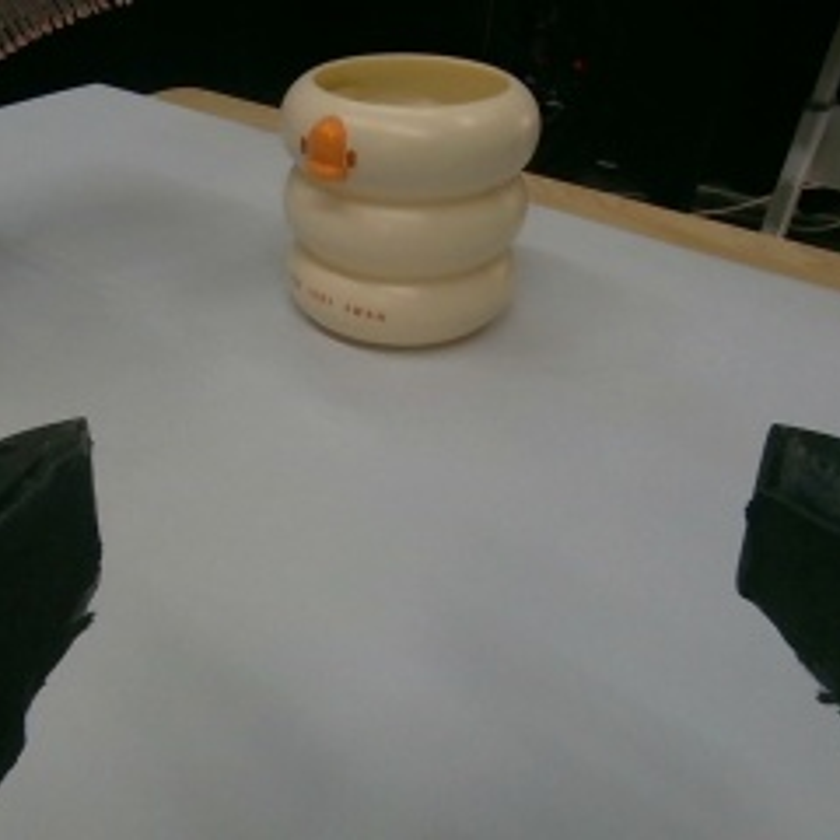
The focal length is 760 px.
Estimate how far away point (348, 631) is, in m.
0.21
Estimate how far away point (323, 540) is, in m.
0.24
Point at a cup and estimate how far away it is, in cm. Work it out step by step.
Location: (407, 201)
Opposite edges: (285, 199), (526, 199)
Apparent size = 526 - 285 = 241 px
True size ~ 9.6 cm
Depth = focal length * true size / apparent size = 760 * 9.6 / 241 = 30.3 cm
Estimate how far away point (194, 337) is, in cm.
33.2
